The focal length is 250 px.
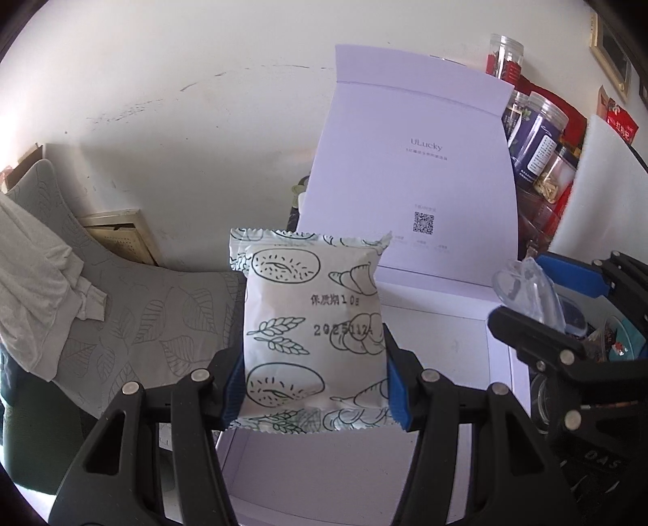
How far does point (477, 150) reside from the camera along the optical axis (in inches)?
8.48

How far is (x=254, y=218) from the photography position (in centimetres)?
54.2

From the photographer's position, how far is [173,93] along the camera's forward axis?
0.325 m

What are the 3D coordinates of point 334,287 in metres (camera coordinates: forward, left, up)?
(0.095, -0.007, -0.011)

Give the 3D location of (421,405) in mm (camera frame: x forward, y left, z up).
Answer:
(66, -34, -48)

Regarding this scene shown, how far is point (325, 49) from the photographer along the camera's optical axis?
28.0 centimetres

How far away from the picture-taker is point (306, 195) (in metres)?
0.228

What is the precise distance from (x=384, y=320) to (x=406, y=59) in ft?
0.962

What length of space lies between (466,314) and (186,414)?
26.2 centimetres

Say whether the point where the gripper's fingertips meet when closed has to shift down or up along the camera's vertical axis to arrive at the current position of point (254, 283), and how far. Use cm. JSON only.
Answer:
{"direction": "up", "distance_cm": 2.5}

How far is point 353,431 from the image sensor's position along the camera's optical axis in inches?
6.48

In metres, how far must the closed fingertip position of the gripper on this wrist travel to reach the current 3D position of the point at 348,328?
0.045

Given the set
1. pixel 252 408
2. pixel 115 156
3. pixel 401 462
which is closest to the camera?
pixel 252 408

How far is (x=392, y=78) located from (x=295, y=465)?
404 mm

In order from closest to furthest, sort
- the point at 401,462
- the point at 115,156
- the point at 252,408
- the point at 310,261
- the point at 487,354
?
the point at 252,408 → the point at 310,261 → the point at 401,462 → the point at 487,354 → the point at 115,156

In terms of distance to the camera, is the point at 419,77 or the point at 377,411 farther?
the point at 419,77

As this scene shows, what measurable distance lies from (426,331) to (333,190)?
0.544 ft

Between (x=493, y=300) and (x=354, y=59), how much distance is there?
12.09 inches

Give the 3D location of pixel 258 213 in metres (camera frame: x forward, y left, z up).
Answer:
(0.531, 0.127, 0.101)

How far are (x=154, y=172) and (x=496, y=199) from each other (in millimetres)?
622

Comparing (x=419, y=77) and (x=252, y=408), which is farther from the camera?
(x=419, y=77)

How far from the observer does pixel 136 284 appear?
56.1 cm

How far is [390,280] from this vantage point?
21.8 cm

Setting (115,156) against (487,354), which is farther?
(115,156)

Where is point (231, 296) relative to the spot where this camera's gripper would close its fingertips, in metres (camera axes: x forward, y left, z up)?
(0.477, 0.219, -0.059)

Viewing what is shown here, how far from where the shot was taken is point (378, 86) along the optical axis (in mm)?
246

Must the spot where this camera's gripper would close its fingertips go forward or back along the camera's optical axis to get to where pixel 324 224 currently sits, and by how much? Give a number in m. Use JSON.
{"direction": "forward", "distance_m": 0.091}
